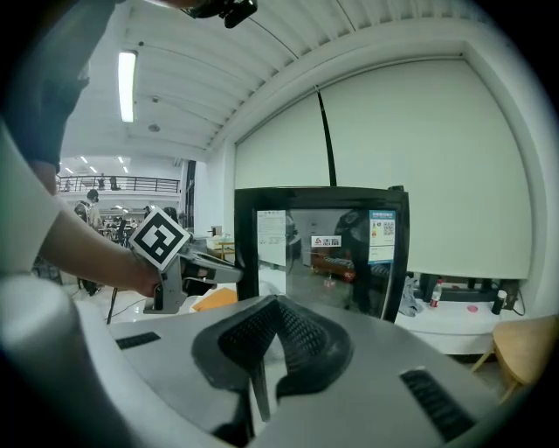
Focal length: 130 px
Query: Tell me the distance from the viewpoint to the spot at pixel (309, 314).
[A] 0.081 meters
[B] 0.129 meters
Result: [A]
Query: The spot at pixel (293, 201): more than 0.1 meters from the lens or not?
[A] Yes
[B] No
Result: [A]
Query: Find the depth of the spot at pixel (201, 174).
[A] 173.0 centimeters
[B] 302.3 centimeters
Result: [B]
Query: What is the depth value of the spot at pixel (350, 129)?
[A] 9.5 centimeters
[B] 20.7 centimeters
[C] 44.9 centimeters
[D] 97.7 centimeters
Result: [D]
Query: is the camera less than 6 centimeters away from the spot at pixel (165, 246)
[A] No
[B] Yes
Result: [A]
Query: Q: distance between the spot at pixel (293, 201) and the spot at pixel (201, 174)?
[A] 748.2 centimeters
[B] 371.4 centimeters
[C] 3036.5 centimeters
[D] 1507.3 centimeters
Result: [B]
